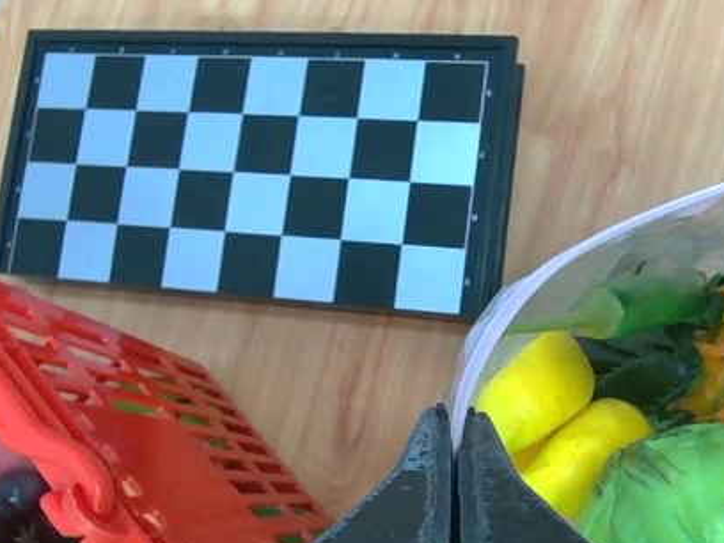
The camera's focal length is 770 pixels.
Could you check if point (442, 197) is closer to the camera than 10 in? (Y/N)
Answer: N
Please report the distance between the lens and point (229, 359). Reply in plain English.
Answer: From the lens, point (229, 359) is about 19.2 in away.
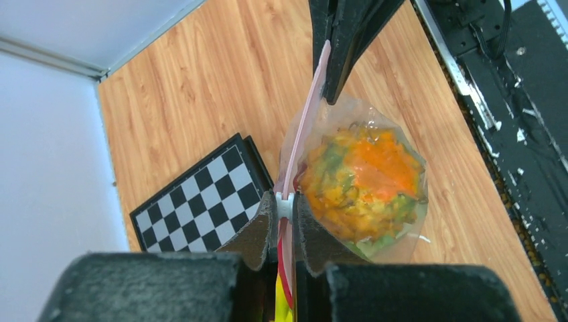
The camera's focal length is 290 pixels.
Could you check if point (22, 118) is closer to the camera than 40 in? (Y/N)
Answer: Y
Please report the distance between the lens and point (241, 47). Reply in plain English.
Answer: From the lens, point (241, 47) is about 21.4 in away.
